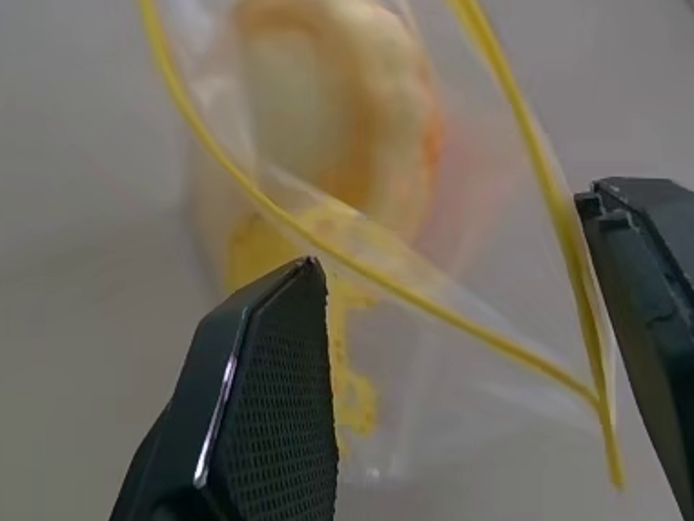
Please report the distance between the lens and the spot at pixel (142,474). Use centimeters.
6.8 centimeters.
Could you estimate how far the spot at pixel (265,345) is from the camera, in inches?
3.2 inches.
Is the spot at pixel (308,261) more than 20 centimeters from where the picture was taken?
No.
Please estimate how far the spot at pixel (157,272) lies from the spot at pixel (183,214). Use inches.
0.7 inches.
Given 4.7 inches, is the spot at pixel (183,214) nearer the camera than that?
No.
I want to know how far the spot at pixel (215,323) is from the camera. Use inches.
3.2 inches.
